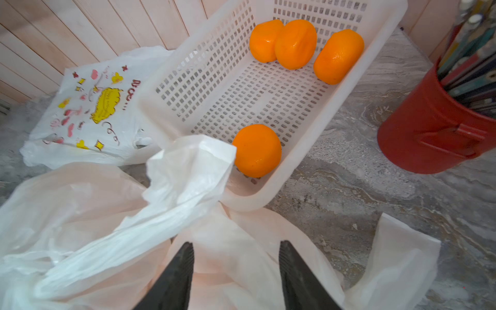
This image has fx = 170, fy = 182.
How far ahead of the fingertips, in the direction they point, is the lone orange (mm)?
Answer:
152 millimeters
How far ahead of the fingertips, in the direction they point, is the white basket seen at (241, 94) (mm)?
Answer:
303 millimeters
Need to know: does aligning with the lone orange require a leftward move of the jaws?
Answer:
Nope
Is the white basket left or right of the gripper, and by how much (mm)?
Answer:
Right: 4 millimeters
